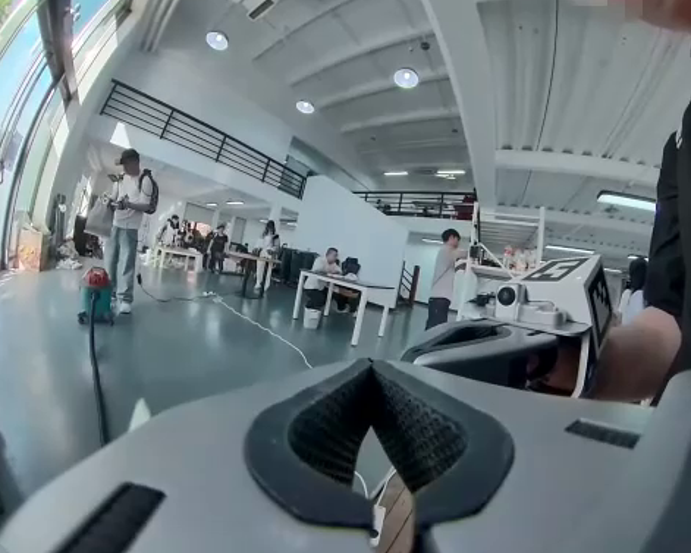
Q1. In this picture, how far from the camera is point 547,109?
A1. 45.5 in

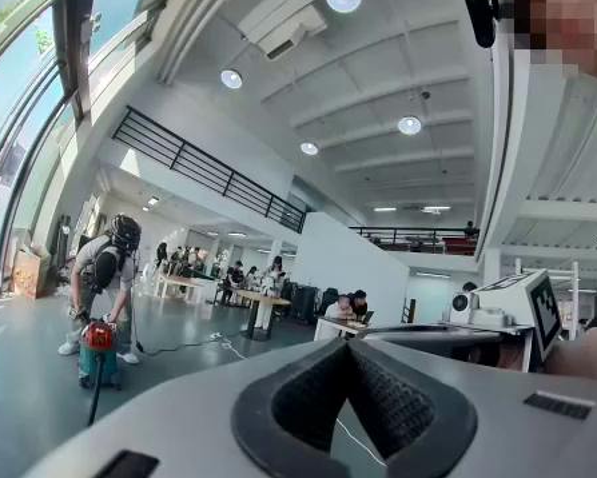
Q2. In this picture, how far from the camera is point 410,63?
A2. 130.9 in

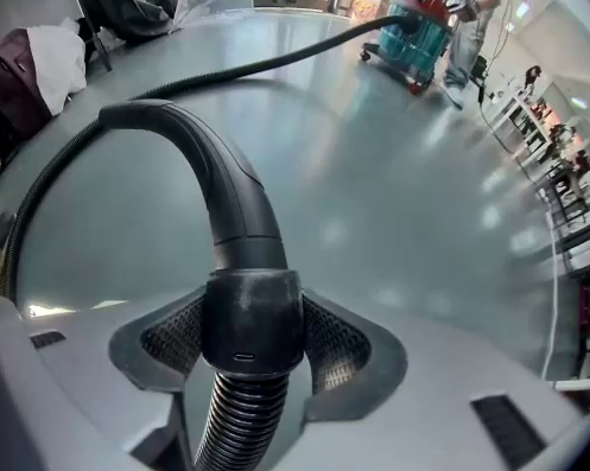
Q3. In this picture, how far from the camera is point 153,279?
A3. 8.7 in

